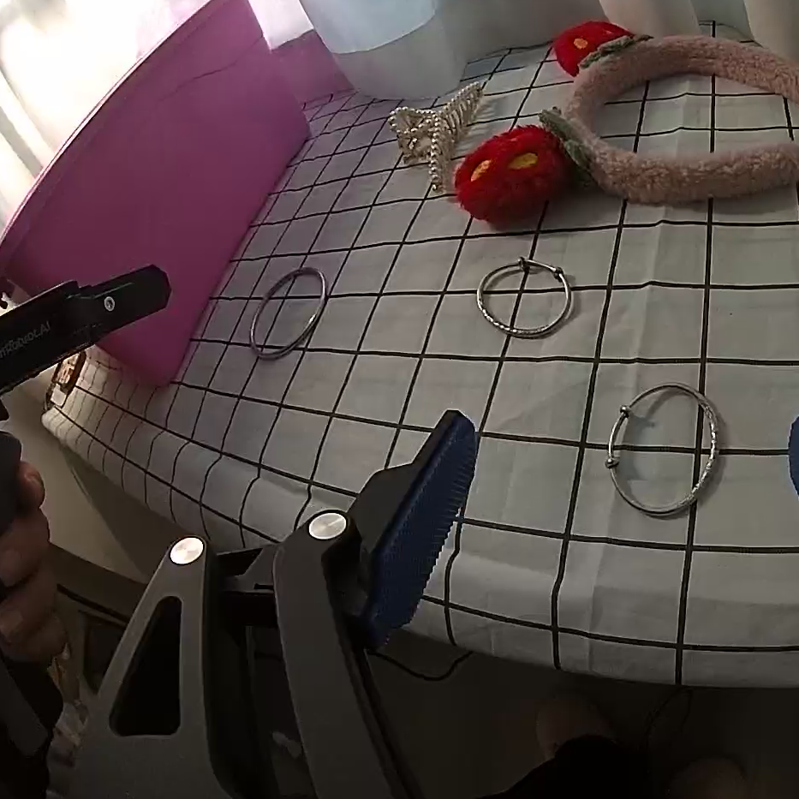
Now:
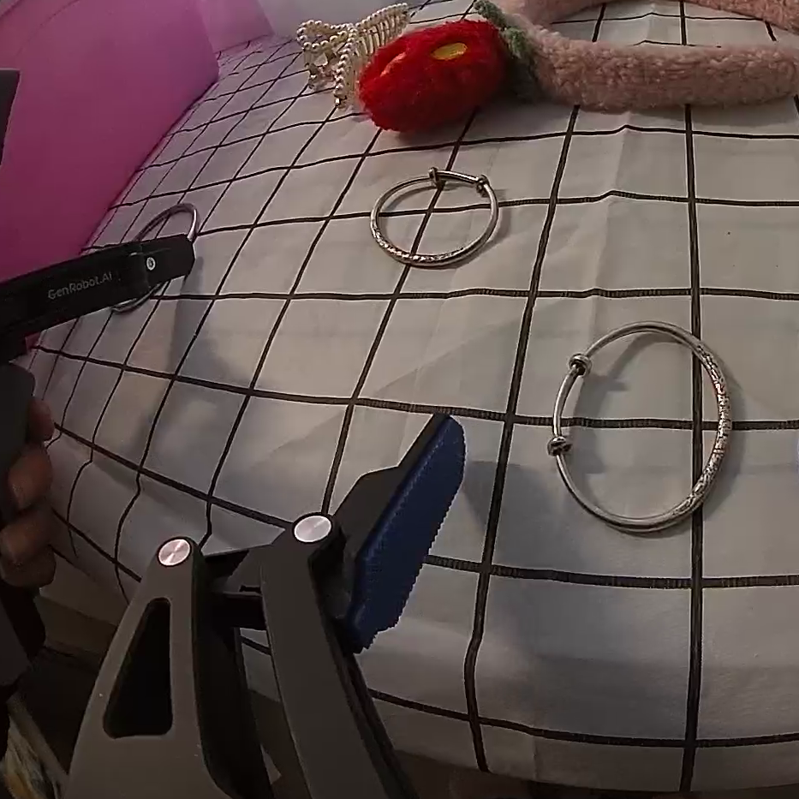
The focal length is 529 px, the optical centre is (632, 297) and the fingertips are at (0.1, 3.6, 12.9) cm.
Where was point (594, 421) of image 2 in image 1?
[634, 447]
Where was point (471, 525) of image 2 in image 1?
[558, 510]
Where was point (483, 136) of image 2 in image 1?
[555, 226]
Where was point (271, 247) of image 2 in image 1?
[398, 314]
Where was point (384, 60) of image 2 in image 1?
[472, 165]
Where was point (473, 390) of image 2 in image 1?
[558, 427]
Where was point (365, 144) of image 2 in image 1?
[462, 227]
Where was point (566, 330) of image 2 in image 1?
[619, 387]
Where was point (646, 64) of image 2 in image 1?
[675, 173]
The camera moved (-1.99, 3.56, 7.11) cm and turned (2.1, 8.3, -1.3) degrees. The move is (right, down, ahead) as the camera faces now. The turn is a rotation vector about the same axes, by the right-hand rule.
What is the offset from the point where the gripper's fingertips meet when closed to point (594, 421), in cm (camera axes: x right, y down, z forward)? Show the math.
Match in image 1: (634, 447)
Lens distortion: too large to triangulate
Depth ≈ 12.5 cm
Right of the camera = (x − centre x) × depth / focal length = (594 − 632) × 12.5 / 529 = -0.9 cm
Down from the camera = (y − centre y) × depth / focal length = (421 − 297) × 12.5 / 529 = 2.9 cm
From the fingertips = (right, down, depth) − fingertips = (-0.9, 2.9, 12.5) − (0.1, 3.6, 12.9) = (-1.0, -0.7, -0.4) cm
Would the fingertips close on that exact spot? yes
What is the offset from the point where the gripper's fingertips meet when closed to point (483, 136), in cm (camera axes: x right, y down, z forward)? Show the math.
Match in image 1: (555, 226)
Lens distortion: too large to triangulate
Depth ≈ 20.2 cm
Right of the camera ≈ -6.0 cm
Down from the camera ≈ -6.5 cm
From the fingertips = (right, down, depth) − fingertips = (-6.0, -6.5, 20.2) − (0.1, 3.6, 12.9) = (-6.1, -10.1, 7.3) cm
Would the fingertips close on that exact spot? no
